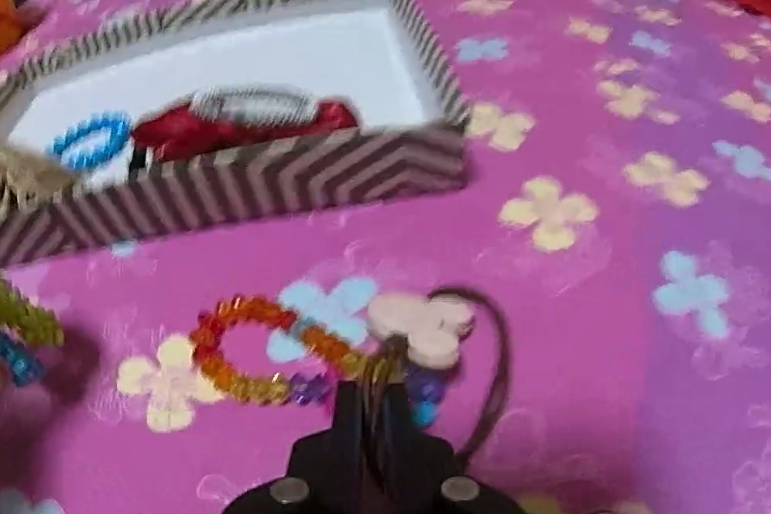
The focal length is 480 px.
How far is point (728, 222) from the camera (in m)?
0.17
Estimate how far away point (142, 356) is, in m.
0.16
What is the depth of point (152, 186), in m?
0.17
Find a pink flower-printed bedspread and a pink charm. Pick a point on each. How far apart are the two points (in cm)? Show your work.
Pink flower-printed bedspread: pixel (741, 277), depth ≈ 15.5 cm
Pink charm: pixel (432, 326), depth ≈ 15.0 cm
Difference across the image ≈ 14.1 cm
Depth difference = 15.5 − 15.0 = 0.5 cm
Distance = √(difference across the image² + depth difference²) = √(14.1² + 0.5²) = 14.1 cm
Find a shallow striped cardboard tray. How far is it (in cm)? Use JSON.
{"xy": [354, 165], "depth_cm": 18.1}
